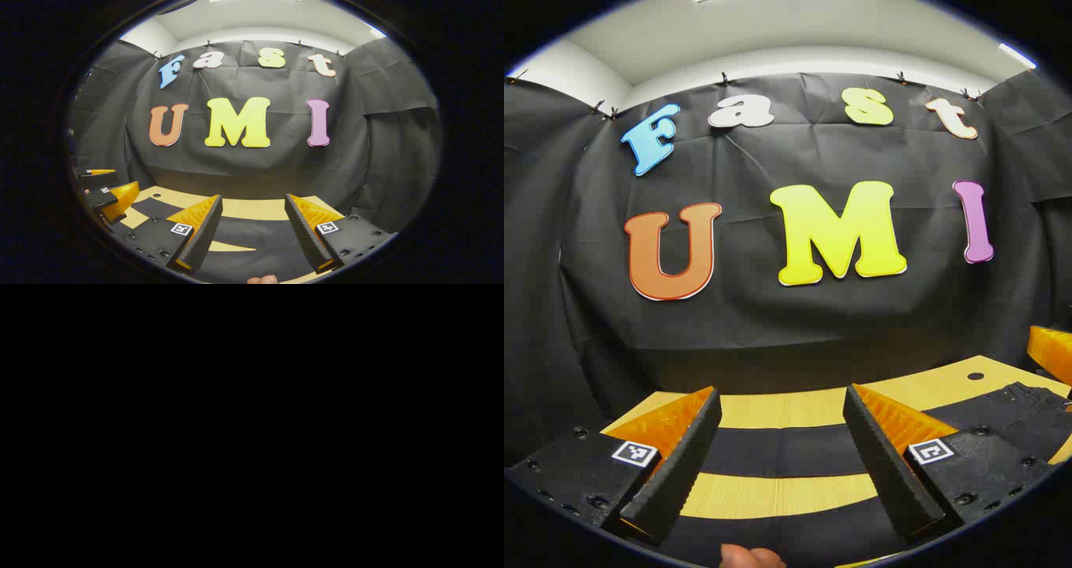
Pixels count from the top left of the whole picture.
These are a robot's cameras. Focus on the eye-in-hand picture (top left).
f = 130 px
Question: How far back from the lens is point x=343, y=173, in cm? Answer in JSON.
Answer: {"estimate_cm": 70.2}

Question: Depth estimate for point x=161, y=133, please. Give it in cm. Answer in JSON.
Answer: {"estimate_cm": 66.1}

Question: Give the 3D distance separating the jeans seen at x=256, y=232 and point x=311, y=152. Give it in cm. Answer in JSON.
Answer: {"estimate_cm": 57.2}

Question: In three-dimensional space, how far apart are the table seen at x=252, y=209 and point x=328, y=143, in cm? Answer in JSON.
Answer: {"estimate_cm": 64.6}

Question: Tell me the distance between the camera and the table seen at x=252, y=209. Give it in cm. Answer in JSON.
Answer: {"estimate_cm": 59.0}

Question: what's the gap in depth from the jeans seen at x=256, y=232 to point x=328, y=143
Give it in cm. Answer in JSON.
Answer: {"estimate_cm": 34.3}

Question: Is point x=311, y=152 less than 100 centimetres from the camera? Answer in JSON.
Answer: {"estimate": true}

Question: Along the viewing direction, how far away is point x=170, y=108, in cm? Answer in JSON.
Answer: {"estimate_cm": 66.5}

